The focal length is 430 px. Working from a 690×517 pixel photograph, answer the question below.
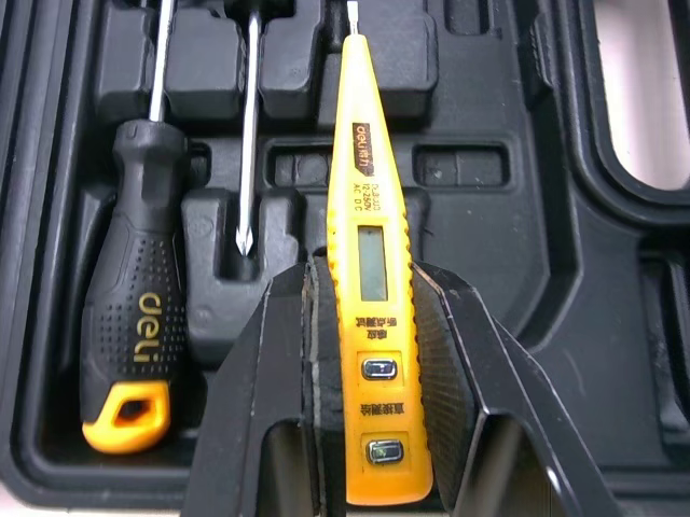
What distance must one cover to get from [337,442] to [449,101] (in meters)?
0.101

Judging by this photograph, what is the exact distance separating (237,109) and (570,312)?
10.3 cm

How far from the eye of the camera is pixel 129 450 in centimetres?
9.6

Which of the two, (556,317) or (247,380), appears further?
(556,317)

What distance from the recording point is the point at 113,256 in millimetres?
102

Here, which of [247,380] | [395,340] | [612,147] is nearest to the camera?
[247,380]

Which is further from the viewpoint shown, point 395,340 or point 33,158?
point 33,158

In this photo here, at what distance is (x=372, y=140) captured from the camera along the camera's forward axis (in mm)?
97

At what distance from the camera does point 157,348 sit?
0.099 m

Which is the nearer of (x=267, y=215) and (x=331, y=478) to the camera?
(x=331, y=478)

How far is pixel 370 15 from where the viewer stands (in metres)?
0.118

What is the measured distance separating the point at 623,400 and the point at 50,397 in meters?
0.138

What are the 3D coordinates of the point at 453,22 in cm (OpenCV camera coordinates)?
(3.3, -7.2, 12.8)

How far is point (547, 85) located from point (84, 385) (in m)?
0.138

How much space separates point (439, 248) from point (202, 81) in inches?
3.09

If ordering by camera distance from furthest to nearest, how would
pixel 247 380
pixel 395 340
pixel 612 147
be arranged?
1. pixel 612 147
2. pixel 395 340
3. pixel 247 380

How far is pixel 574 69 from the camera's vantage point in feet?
0.368

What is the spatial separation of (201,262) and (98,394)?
0.122 feet

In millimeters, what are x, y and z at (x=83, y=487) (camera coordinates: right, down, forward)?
(-58, 51, 92)

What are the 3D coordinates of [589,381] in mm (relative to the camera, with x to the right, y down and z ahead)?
(60, 30, 102)

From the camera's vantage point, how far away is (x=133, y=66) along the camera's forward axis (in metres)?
0.116

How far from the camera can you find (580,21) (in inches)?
4.57

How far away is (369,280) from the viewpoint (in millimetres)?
84
